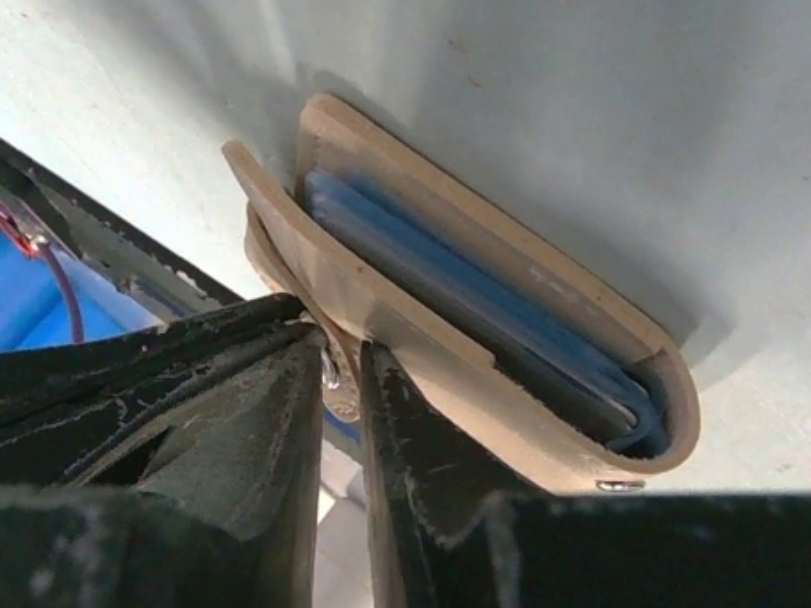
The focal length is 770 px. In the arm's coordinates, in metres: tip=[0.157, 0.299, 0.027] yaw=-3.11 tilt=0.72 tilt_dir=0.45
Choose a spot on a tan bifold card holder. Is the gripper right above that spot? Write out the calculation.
Tan bifold card holder: pixel (302, 261)
Going straight down, the gripper lands at: (393, 291)
Gap right in the image ≈ -0.010 m
Gap up in the image ≈ 0.024 m
Image right, in the arm's axes = (cos(yaw), sin(yaw)) = (cos(-3.11), sin(-3.11)) = (-1.000, -0.032)
Image up, in the arm's axes = (-sin(yaw), cos(yaw)) = (0.032, -1.000)
Move = gap right * image right + gap up * image up = -0.010 * (-1.000, -0.032) + 0.024 * (0.032, -1.000) = (0.011, -0.024) m
New position = tip + move = (0.157, 0.299) + (0.011, -0.024) = (0.168, 0.275) m
Distance to move = sqrt(0.011^2 + (-0.024)^2) = 0.026 m
Lined up (within 0.02 m)? 0.026 >= 0.02, so no
